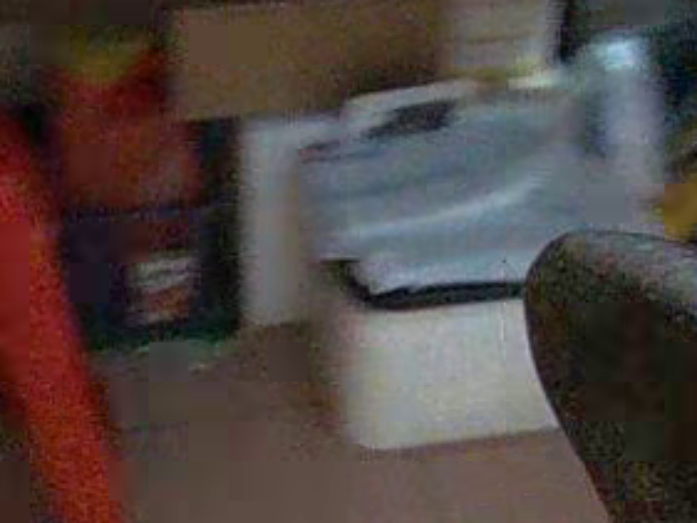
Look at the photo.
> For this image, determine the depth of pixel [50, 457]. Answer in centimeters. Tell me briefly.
Depth: 78.1 cm.
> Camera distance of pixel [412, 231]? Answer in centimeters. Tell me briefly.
96.5 cm, roughly.
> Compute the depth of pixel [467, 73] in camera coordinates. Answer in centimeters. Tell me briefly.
115.0 cm or so.
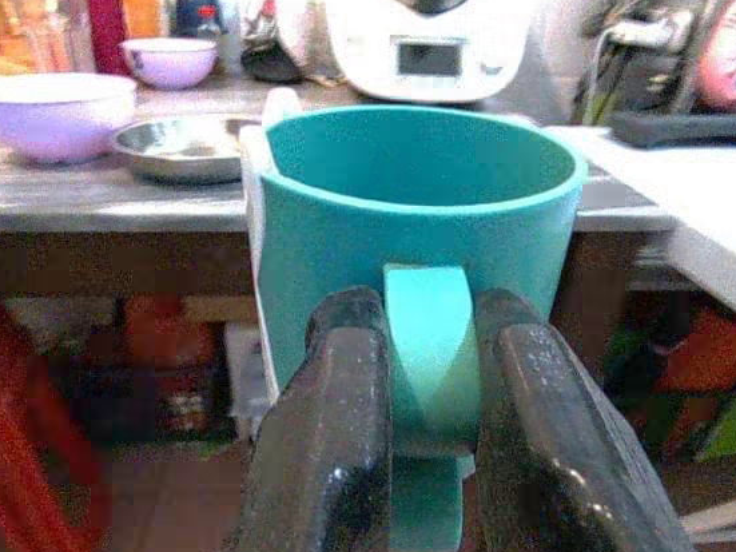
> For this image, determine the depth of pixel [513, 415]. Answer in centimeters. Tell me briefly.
Depth: 6.4 cm.
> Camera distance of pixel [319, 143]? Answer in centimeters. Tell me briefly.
15.1 cm, roughly.
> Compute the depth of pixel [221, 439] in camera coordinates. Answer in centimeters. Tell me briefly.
115.1 cm or so.
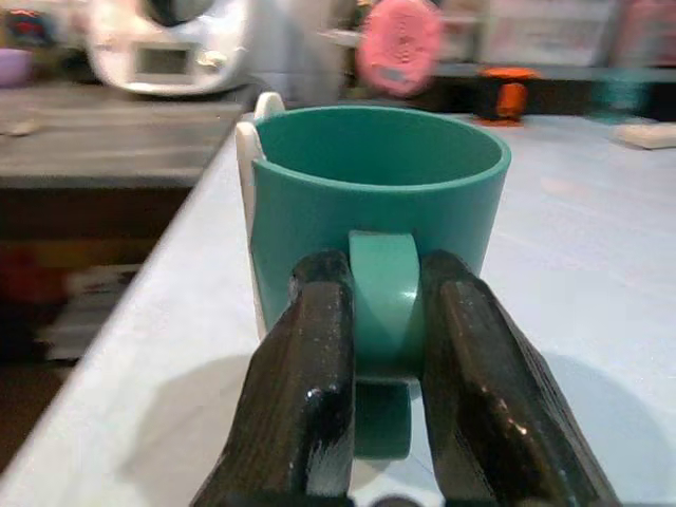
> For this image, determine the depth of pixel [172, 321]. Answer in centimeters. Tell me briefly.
Depth: 24.7 cm.
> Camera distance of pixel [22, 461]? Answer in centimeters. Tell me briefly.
16.7 cm, roughly.
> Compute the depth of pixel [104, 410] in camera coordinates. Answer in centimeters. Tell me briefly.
19.1 cm or so.
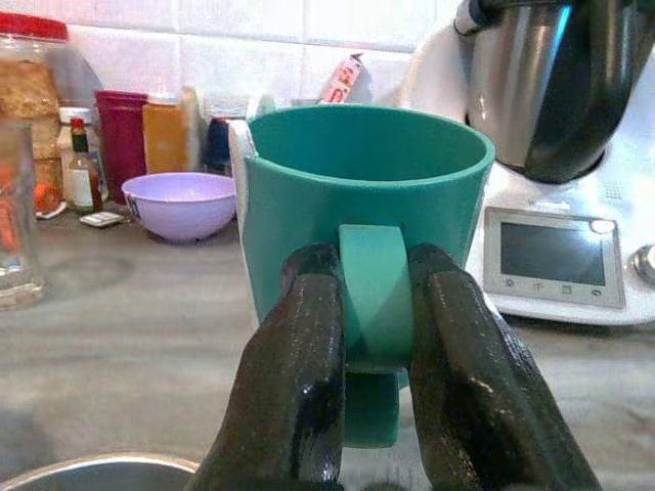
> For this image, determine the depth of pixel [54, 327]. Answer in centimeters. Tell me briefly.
Depth: 32.4 cm.
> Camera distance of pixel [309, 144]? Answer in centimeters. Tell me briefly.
16.3 cm, roughly.
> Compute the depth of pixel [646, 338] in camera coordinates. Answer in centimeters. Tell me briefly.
37.4 cm or so.
